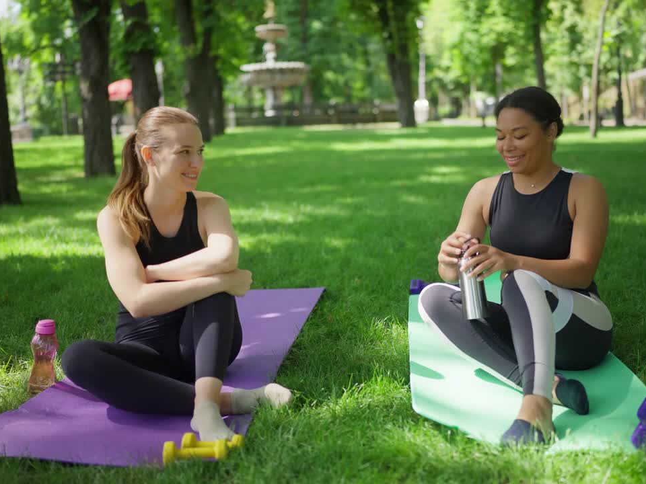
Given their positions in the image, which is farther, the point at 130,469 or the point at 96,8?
the point at 96,8

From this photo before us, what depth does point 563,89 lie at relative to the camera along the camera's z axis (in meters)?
45.8

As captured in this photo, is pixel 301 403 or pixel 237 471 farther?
pixel 301 403

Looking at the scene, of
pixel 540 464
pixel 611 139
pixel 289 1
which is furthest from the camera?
pixel 289 1

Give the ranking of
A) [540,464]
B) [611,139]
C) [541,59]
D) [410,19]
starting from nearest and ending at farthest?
[540,464]
[611,139]
[541,59]
[410,19]

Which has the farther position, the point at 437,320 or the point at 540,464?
the point at 437,320

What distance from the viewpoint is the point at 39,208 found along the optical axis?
9.50 metres

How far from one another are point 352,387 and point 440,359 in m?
0.51

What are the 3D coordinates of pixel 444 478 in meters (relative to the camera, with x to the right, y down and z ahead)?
(0.42, 0.82, 2.39)

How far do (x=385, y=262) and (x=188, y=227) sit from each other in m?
2.82

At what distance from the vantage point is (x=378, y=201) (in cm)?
930

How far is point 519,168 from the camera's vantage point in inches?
128

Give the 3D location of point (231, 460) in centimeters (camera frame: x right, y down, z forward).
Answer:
(-34, 81, 259)

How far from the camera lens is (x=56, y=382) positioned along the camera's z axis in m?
3.43

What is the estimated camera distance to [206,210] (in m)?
3.40

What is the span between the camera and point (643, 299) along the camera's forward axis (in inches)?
179

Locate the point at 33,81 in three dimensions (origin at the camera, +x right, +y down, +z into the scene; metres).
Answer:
(-18.40, -10.21, 45.20)

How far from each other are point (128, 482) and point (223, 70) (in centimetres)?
2839

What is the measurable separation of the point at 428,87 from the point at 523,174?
225ft

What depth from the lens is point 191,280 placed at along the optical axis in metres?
3.06

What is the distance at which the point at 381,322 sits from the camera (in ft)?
14.1

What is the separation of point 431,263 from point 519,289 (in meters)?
3.03

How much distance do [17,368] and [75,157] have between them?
15.9 metres
